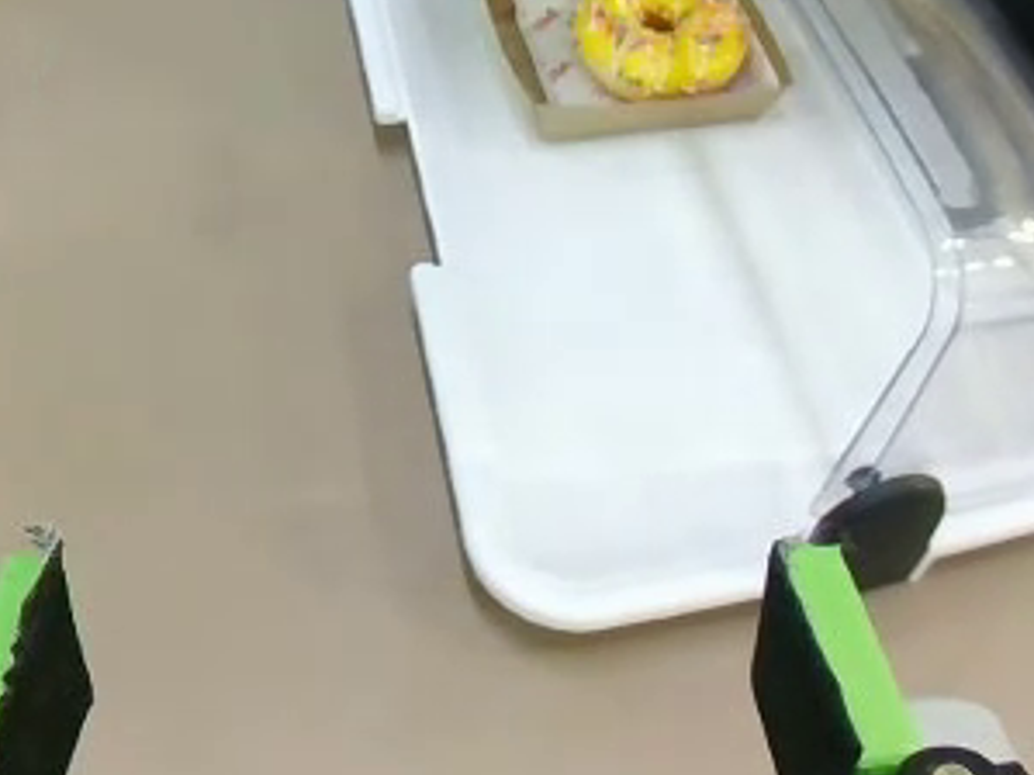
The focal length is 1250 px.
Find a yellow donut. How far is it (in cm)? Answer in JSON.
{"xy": [662, 36], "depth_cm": 65.0}
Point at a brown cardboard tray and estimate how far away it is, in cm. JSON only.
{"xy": [561, 122], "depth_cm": 63.3}
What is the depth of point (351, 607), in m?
0.48
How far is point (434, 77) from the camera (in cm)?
66.9
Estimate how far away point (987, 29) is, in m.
0.42
